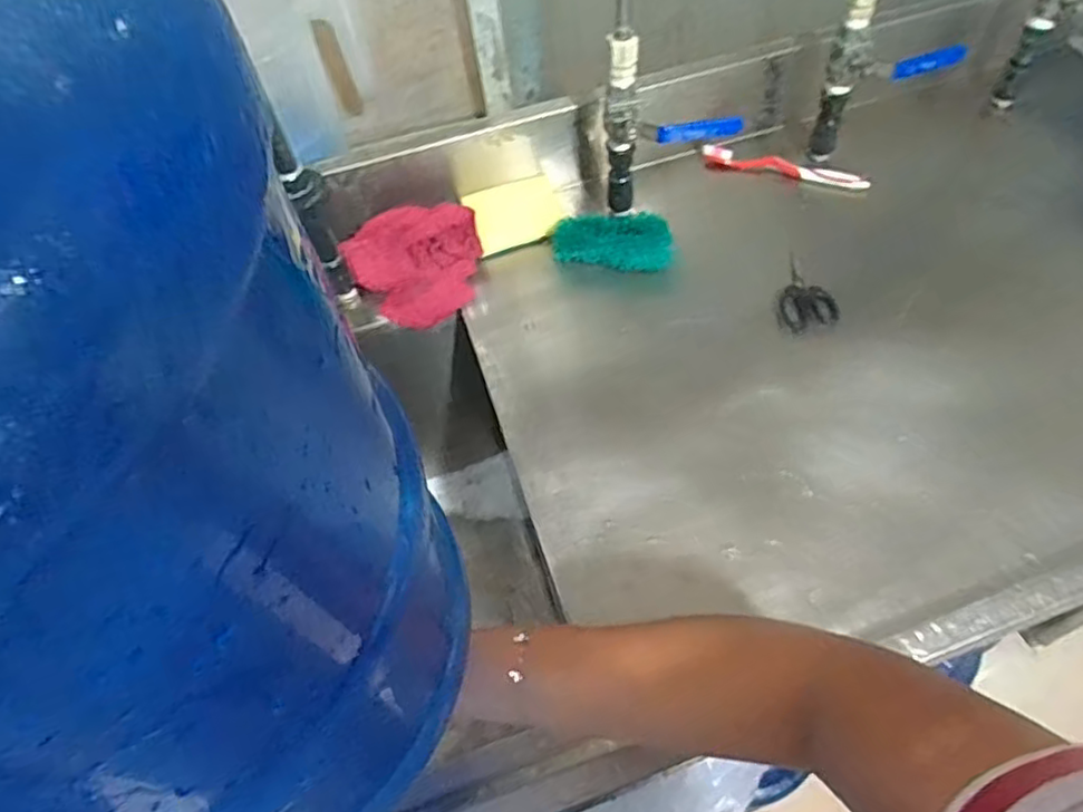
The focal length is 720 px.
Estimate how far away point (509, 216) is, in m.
0.78
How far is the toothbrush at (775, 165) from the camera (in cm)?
81.2
